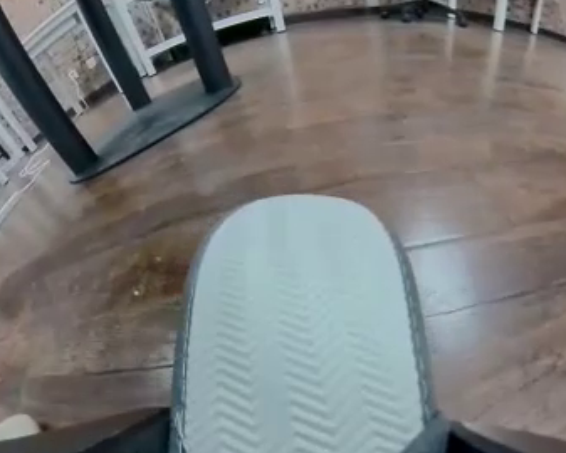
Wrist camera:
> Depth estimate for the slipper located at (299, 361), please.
7.4 cm.
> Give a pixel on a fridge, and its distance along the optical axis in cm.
No fridge in view.
